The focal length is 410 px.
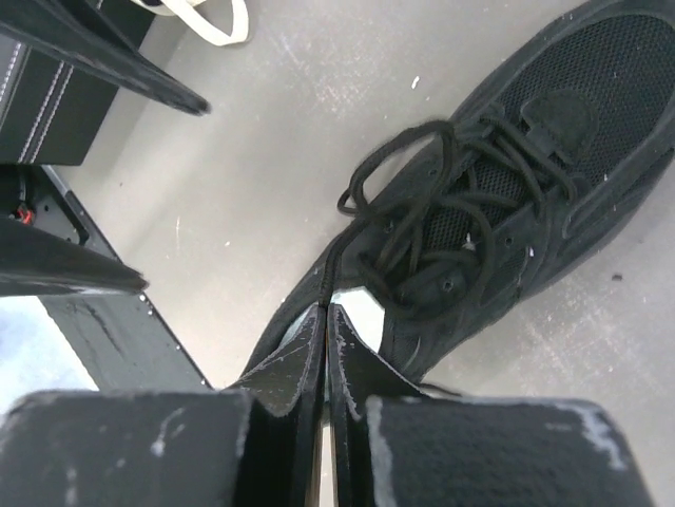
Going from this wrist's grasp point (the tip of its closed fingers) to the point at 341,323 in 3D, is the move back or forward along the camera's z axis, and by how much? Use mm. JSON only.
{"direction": "back", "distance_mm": 28}

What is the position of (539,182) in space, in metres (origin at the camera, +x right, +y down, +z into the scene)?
(0.081, -0.030, 0.166)

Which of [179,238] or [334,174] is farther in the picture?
[179,238]

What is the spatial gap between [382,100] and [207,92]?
13.8 centimetres

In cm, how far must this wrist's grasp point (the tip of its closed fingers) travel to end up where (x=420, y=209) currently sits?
5.5

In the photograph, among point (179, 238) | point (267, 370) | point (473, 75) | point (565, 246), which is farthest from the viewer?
point (179, 238)

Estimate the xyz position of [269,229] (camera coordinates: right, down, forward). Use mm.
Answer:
(-50, -20, 308)

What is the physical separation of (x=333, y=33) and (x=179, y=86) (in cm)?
16.8

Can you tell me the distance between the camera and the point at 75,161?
36.5 centimetres

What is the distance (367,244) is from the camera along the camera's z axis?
171 millimetres

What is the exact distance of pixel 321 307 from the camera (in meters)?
0.140

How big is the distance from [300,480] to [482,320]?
15.3cm

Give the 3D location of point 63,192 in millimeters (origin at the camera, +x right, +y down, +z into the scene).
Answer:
(-259, -61, 387)

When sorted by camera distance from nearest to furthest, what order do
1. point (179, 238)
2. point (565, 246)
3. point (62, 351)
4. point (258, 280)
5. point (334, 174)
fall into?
point (565, 246) → point (334, 174) → point (258, 280) → point (179, 238) → point (62, 351)

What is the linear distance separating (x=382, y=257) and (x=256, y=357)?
0.295ft

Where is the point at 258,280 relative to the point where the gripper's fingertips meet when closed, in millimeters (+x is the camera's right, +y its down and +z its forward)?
(-57, -2, 169)

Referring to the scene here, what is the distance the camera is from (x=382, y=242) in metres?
0.167

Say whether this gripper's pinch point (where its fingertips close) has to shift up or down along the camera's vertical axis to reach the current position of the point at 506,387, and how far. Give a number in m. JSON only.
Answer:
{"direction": "down", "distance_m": 0.062}

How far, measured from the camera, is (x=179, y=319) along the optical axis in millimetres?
356

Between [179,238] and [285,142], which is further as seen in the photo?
[179,238]

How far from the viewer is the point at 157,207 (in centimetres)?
34.7

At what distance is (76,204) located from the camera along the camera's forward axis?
1.256ft

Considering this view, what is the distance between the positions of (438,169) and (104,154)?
0.316 m

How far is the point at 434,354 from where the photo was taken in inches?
7.46

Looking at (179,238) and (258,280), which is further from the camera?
(179,238)

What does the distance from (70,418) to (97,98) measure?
0.376 metres

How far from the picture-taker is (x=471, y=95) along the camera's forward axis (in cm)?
19.9
